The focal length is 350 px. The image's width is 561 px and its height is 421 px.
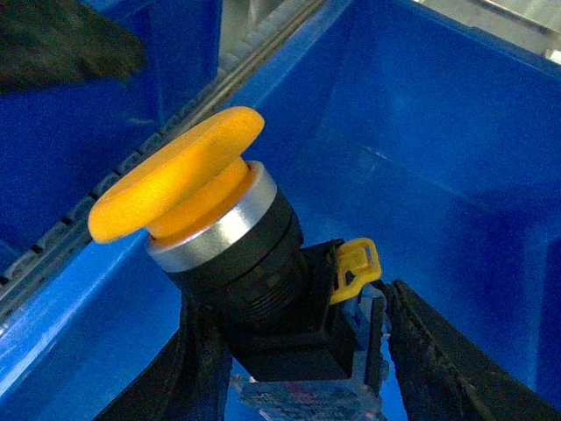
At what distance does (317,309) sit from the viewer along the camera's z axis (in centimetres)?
7.9

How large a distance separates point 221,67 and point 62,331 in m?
0.461

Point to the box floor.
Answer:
[438, 166]

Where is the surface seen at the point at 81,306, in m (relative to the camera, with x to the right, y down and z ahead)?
(-0.081, 0.038, 0.142)

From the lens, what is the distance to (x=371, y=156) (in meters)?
0.447

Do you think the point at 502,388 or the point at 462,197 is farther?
the point at 462,197

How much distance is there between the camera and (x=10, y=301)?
1.058 ft

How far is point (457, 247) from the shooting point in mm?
405

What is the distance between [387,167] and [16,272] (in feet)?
1.394

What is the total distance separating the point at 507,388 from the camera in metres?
0.062

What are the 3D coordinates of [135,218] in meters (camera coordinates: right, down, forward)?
(-0.028, 0.001, 0.067)

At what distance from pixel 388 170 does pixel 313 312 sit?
15.42 inches

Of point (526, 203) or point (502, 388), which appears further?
point (526, 203)

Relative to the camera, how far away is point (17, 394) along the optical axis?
129 millimetres

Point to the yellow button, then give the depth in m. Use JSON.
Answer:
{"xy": [180, 166], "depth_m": 0.066}

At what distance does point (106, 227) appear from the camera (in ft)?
0.224

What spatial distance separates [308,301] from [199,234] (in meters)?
0.030

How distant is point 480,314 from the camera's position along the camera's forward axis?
37.1cm
